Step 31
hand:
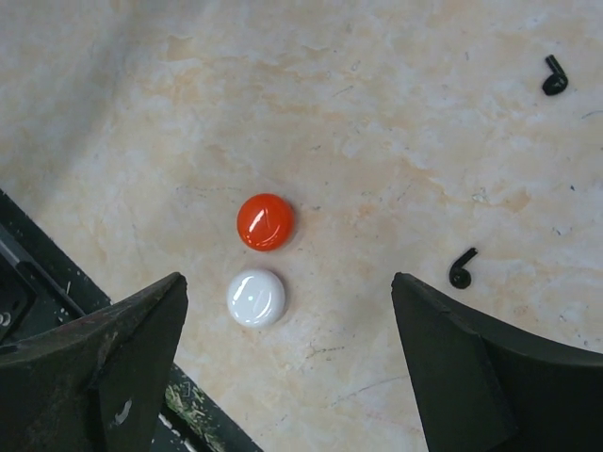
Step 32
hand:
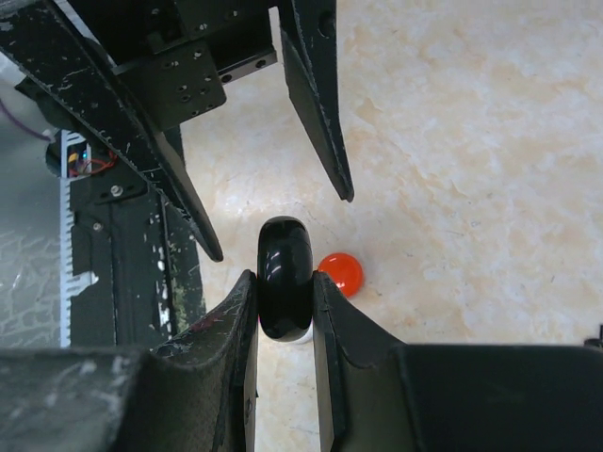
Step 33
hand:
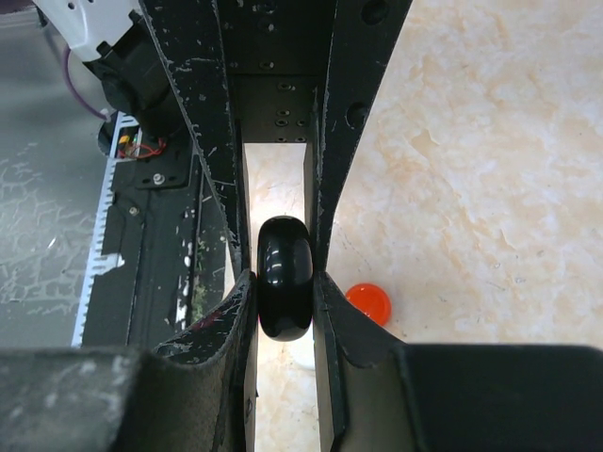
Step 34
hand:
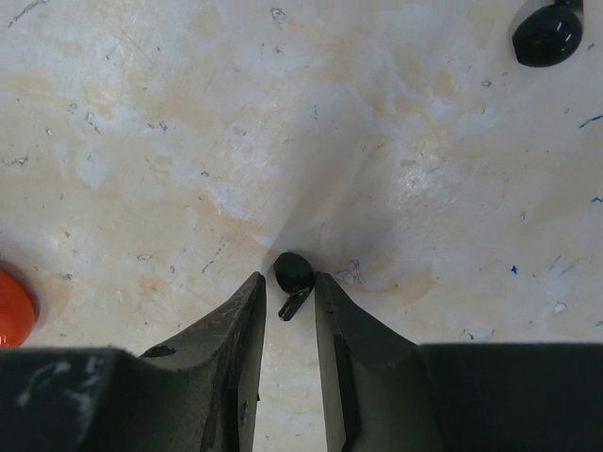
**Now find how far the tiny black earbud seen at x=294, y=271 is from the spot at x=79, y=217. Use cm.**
Around 9.3 centimeters

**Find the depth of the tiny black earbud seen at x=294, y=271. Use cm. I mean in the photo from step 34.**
Around 14.7 centimeters

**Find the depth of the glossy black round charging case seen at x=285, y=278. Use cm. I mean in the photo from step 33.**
Around 12.6 centimeters

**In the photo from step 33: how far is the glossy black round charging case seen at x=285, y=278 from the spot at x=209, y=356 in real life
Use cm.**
Around 5.8 centimeters

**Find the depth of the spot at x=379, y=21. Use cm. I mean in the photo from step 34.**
Around 11.0 centimeters

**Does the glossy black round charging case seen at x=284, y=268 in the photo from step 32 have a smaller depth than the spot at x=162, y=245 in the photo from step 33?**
Yes

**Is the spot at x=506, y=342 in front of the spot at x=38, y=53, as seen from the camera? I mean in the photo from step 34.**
No

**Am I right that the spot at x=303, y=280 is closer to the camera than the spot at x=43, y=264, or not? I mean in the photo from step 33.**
Yes

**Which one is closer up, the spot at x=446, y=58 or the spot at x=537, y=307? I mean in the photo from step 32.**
The spot at x=537, y=307

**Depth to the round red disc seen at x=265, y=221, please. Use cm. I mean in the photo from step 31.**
Around 30.2 centimeters

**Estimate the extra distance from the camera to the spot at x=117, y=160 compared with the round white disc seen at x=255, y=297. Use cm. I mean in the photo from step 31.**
Around 8.5 centimeters

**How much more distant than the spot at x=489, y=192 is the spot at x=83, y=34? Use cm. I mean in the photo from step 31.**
Around 14.1 centimeters

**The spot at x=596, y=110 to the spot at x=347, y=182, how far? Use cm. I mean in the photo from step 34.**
Around 8.0 centimeters

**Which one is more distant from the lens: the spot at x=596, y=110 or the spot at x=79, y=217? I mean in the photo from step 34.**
The spot at x=79, y=217

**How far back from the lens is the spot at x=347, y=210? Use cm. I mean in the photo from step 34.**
Around 13.7 centimeters

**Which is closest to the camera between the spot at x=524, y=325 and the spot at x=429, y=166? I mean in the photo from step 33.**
The spot at x=524, y=325

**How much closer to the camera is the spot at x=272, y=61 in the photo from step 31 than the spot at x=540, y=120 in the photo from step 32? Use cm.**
8.4 centimeters

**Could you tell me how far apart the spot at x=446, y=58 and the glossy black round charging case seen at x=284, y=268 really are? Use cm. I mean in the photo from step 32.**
Around 46.4 centimeters

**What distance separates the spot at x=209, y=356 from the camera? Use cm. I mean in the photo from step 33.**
Around 7.0 centimeters

